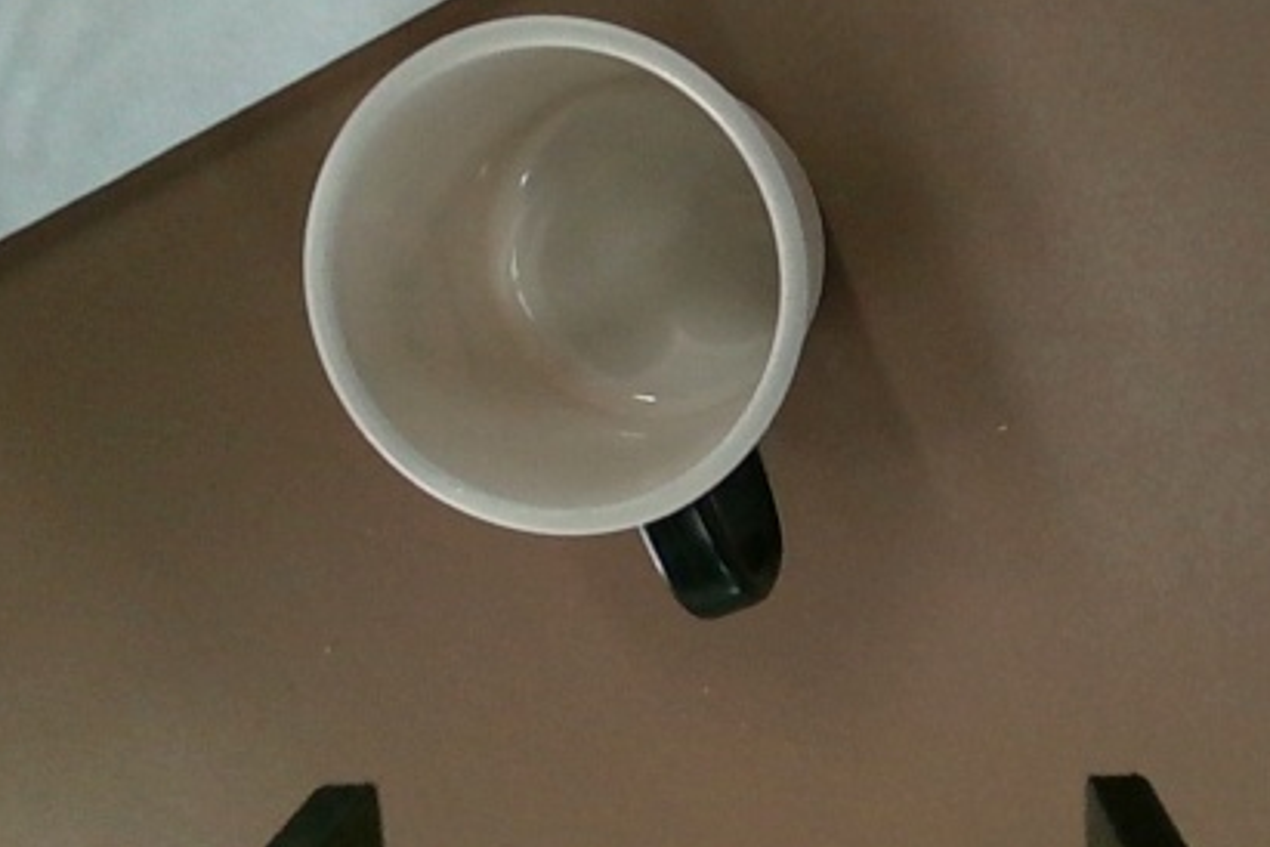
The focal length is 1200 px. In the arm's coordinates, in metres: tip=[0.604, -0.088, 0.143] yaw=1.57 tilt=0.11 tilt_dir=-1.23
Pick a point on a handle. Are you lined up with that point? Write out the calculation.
Handle: at (718, 548)
Spot straight below the gripper: (827, 506)
Gap right in the picture ≈ -0.016 m
Gap up in the picture ≈ 0.010 m, ignoring height (the point only appears below the landing spot because of the viewpoint)
Picture right, in the arm's axes = (cos(yaw), sin(yaw)) = (cos(1.57), sin(1.57)) = (0.001, 1.000)
Picture up, in the arm's axes = (-sin(yaw), cos(yaw)) = (-1.000, 0.001)
Move = gap right × picture right + gap up × picture up = -0.016 × (0.001, 1.000) + 0.010 × (-1.000, 0.001) = (-0.010, -0.016) m
New position = tip + move = (0.604, -0.088) + (-0.010, -0.016) = (0.594, -0.104) m
Distance to move = √((-0.010)² + (-0.016)²) = 0.019 m
Lined up (within 0.02 m)? 0.019 < 0.02, so yes
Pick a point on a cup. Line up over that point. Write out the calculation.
Cup: at (567, 245)
Spot straight below the gripper: (827, 506)
Gap right in the picture ≈ -0.065 m
Gap up in the picture ≈ 0.068 m
Picture right, in the arm's axes = (cos(yaw), sin(yaw)) = (cos(1.57), sin(1.57)) = (0.001, 1.000)
Picture up, in the arm's axes = (-sin(yaw), cos(yaw)) = (-1.000, 0.001)
Move = gap right × picture right + gap up × picture up = -0.065 × (0.001, 1.000) + 0.068 × (-1.000, 0.001) = (-0.068, -0.065) m
New position = tip + move = (0.604, -0.088) + (-0.068, -0.065) = (0.536, -0.153) m
Distance to move = √((-0.068)² + (-0.065)²) = 0.094 m
Already lined up (within 0.02 m)? 0.094 ≥ 0.02, so no
